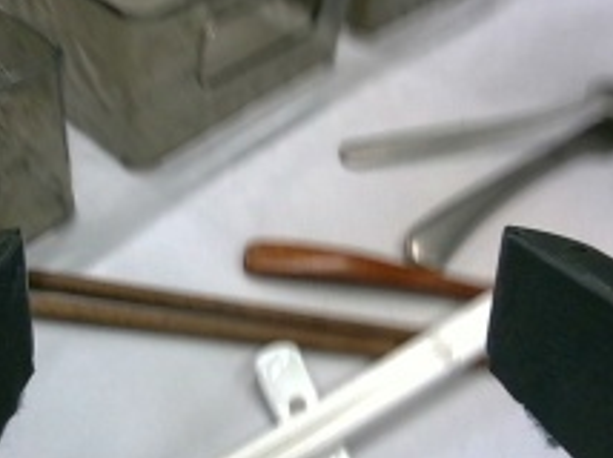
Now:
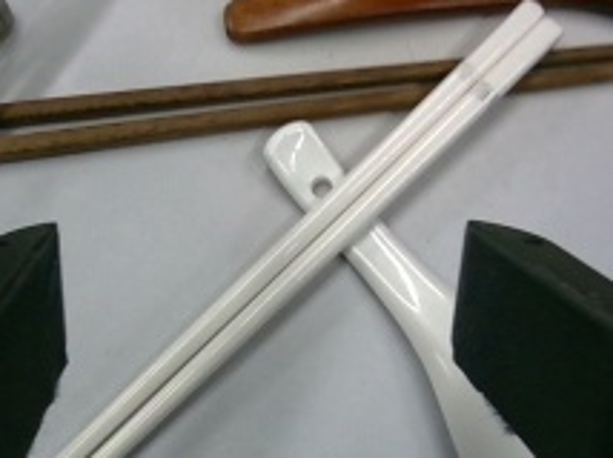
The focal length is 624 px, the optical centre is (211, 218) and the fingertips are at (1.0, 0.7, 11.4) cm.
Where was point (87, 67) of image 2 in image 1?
[122, 264]
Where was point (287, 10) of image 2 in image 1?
[296, 259]
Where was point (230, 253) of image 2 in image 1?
[204, 445]
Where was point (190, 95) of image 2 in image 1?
[202, 304]
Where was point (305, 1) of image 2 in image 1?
[311, 255]
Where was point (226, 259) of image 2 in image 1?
[199, 449]
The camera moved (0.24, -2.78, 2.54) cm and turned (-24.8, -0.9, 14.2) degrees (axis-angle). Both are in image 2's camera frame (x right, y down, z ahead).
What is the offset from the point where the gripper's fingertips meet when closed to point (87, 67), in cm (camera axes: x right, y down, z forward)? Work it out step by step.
Match in image 1: (122, 264)
Lens distortion: small
With the camera's turn undone = (122, 264) rotated by (24.8, 0.9, -14.2) degrees = (107, 8)
Shift in y = 8 - 67 = -59 px
Pixels from centre = 8 - 218 = -210 px
Depth = (focal length * move down - pixels from centre * move ahead) / shift = (624 * (-2.78) - (-210) * 2.54) / (-59) = (-1734.72 - (-533.4)) / (-59) = -1201.32 / (-59) = 20.4 cm
Right of the camera = (x - centre x) * depth / focal length = (87 - 211) * 20.4 / 624 = -4.1 cm
Down from the camera = (y - centre y) * depth / focal length = (67 - 218) * 20.4 / 624 = -4.9 cm
From the fingertips = (right, down, depth) - fingertips = (-4.1, -4.9, 20.4) - (1.0, 0.7, 11.4) = (-5.1, -5.6, 9.0) cm
Would closing now pinch that exact spot? no
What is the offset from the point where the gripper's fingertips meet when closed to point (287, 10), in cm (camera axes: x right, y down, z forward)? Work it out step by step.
Match in image 1: (296, 259)
Lens distortion: small
With the camera's turn undone = (296, 259) rotated by (24.8, 0.9, -14.2) degrees = (285, -46)
Shift in y = -46 - 10 = -56 px
Pixels from centre = -46 - 218 = -264 px
Depth = (focal length * move down - pixels from centre * move ahead) / shift = (624 * (-2.78) - (-264) * 2.54) / (-56) = (-1734.72 - (-670.56)) / (-56) = -1064.16 / (-56) = 19.0 cm
Right of the camera = (x - centre x) * depth / focal length = (287 - 211) * 19.0 / 624 = 2.3 cm
Down from the camera = (y - centre y) * depth / focal length = (10 - 218) * 19.0 / 624 = -6.3 cm
From the fingertips = (right, down, depth) - fingertips = (2.3, -6.3, 19.0) - (1.0, 0.7, 11.4) = (1.3, -7.0, 7.6) cm
Would closing now pinch that exact spot? no
